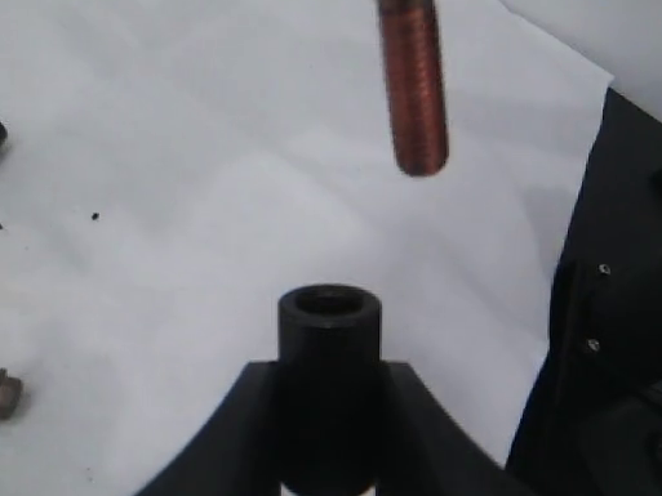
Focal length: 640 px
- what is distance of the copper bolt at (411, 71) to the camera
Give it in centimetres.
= 13.1
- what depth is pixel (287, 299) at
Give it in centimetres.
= 11.3
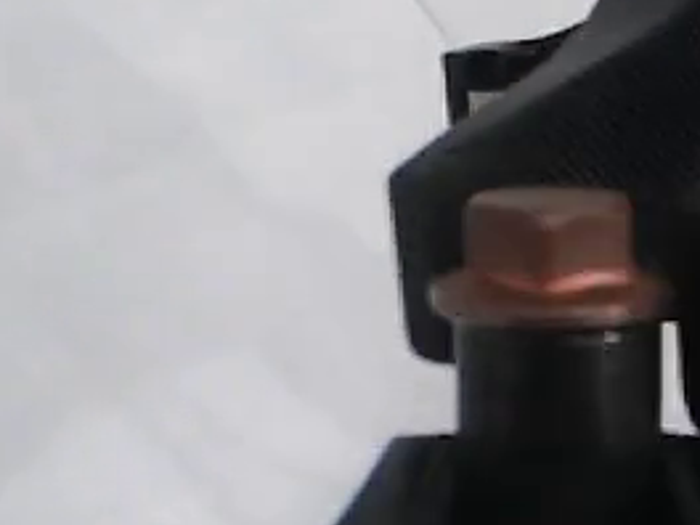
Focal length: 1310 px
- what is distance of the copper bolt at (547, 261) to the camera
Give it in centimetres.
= 10.3
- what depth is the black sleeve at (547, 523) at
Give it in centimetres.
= 10.3
